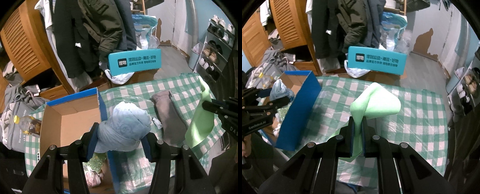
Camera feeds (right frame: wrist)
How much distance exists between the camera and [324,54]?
578mm

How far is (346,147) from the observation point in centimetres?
6.7

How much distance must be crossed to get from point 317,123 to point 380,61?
0.446m

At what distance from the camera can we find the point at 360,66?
1.735 ft

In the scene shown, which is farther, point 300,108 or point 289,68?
point 289,68

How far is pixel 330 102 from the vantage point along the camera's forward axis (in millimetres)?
356

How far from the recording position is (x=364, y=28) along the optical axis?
0.384 metres

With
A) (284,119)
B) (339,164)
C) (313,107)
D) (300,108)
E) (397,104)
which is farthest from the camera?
(313,107)

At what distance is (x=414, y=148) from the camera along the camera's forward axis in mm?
244

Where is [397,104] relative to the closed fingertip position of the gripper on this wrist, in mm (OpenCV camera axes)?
(60, -24, 1)

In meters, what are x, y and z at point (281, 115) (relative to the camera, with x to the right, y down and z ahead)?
(-0.299, 0.073, 0.269)

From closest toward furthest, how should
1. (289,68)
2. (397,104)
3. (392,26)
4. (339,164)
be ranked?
1. (397,104)
2. (339,164)
3. (392,26)
4. (289,68)

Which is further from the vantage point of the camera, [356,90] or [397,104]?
[356,90]

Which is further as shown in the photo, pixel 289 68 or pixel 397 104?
pixel 289 68

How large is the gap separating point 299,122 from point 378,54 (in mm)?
500

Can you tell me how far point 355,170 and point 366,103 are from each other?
233 millimetres

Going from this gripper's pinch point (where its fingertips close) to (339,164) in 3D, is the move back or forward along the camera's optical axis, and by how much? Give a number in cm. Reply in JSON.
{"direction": "forward", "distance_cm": 9.7}

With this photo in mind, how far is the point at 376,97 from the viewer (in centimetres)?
13.2

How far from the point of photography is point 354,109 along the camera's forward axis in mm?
123

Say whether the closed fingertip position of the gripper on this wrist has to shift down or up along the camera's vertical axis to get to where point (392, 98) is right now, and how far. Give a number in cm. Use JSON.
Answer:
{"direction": "up", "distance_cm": 3.3}

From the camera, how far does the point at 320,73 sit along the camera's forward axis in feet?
3.139

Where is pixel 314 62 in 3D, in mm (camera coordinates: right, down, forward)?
(-428, -340, 809)

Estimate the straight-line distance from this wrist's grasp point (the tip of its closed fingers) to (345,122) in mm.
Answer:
204

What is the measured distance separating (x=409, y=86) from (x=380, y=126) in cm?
75.3

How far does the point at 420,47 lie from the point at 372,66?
4.410 ft

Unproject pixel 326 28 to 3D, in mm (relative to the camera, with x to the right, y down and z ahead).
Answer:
(-206, -446, 461)

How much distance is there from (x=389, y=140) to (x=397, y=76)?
0.432m
